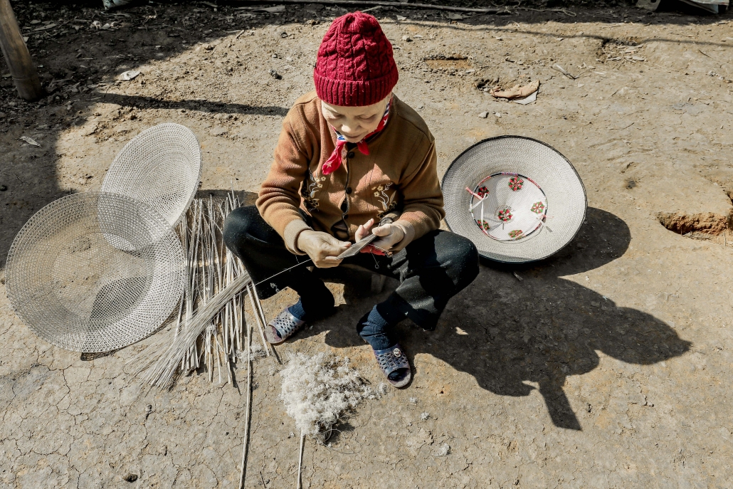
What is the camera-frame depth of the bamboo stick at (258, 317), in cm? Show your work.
Edges: (250, 287), (269, 354)
Actual size across the view ≈ 30.2 cm
Apparent size = √((269 − 250)² + (354 − 287)²) = 70 px
Focal length ≈ 500 px
Depth = focal length × actual size / apparent size = 500 × 30.2 / 70 = 215.7 cm
